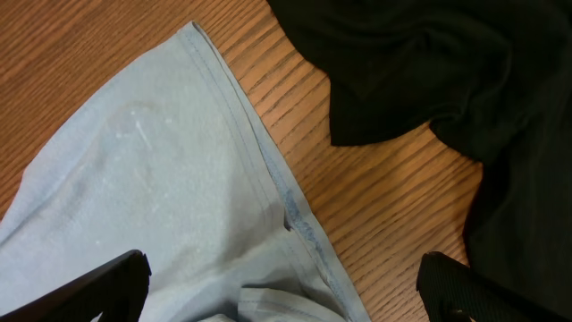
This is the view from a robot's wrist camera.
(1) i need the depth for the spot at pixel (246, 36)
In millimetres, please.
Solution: 203 mm
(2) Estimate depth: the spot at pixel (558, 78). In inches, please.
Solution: 7.0 in
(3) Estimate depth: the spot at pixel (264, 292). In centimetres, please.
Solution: 20.5 cm
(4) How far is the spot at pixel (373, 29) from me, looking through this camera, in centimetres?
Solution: 17.2 cm
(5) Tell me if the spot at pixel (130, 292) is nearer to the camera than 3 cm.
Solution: no
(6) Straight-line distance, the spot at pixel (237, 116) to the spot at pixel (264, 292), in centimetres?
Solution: 12.6 cm
